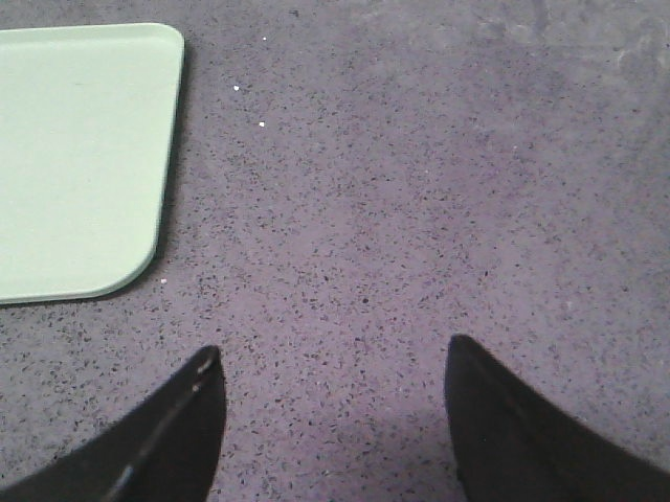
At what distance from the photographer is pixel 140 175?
349 mm

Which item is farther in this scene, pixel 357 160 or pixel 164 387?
pixel 357 160

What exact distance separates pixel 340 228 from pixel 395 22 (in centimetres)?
23.7

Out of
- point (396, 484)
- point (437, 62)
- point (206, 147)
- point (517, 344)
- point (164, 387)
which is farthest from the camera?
point (437, 62)

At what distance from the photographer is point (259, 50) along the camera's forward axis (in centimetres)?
43.7

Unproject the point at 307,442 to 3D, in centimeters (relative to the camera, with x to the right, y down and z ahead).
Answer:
(-1.2, 9.7, 24.7)

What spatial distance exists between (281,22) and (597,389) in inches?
14.99

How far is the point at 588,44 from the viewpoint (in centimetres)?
43.6

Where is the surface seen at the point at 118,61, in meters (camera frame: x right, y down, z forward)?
(-0.174, -0.146, 0.425)

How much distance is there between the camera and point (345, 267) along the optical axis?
1.002 ft

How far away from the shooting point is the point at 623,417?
9.92 inches

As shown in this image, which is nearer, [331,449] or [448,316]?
[331,449]

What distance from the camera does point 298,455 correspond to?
0.798 ft

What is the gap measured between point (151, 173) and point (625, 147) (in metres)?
0.327

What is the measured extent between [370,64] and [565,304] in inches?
9.67

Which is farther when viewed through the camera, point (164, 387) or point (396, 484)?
point (396, 484)

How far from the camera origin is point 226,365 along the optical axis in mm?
270

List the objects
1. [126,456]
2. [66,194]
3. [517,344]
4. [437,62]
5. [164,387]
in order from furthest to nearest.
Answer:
[437,62]
[66,194]
[517,344]
[164,387]
[126,456]

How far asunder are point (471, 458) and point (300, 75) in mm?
365

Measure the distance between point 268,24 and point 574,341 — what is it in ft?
1.175

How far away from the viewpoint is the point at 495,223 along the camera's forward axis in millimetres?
324

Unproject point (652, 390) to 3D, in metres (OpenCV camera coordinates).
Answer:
(0.160, 0.076, 0.260)

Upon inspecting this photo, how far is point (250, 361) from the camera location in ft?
0.889
